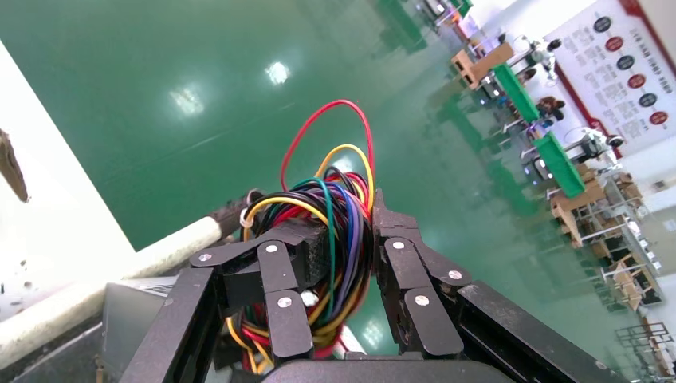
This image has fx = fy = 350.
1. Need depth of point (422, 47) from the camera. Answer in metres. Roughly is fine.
3.67 m
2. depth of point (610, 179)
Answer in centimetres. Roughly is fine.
486 cm
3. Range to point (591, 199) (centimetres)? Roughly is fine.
455 cm
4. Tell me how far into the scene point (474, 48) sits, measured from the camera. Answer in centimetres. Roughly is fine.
467 cm
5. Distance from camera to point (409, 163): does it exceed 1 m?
Yes
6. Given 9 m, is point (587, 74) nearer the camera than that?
Yes
